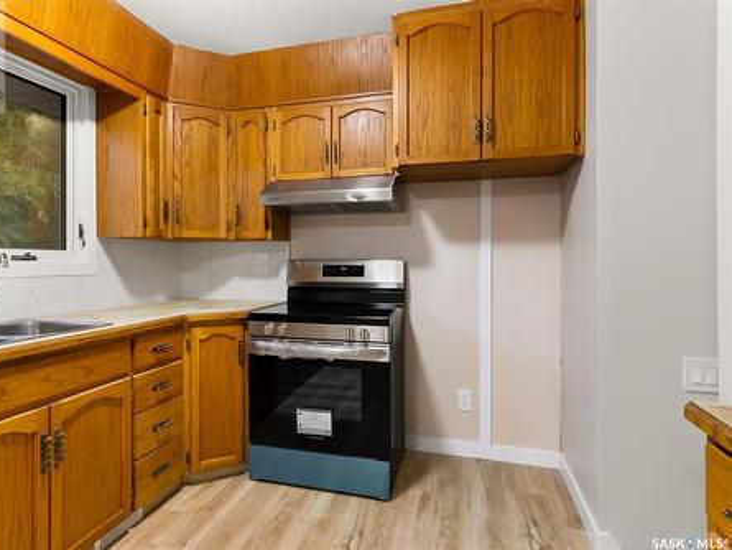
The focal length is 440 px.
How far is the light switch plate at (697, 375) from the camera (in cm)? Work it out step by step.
Endpoints: (700, 357), (700, 393)
Physical size: about 12.8 cm
Size in pixels = 393 - 357 = 36 px
Depth = focal length * physical size / size in pixels = 440 * 12.8 / 36 = 156.4 cm
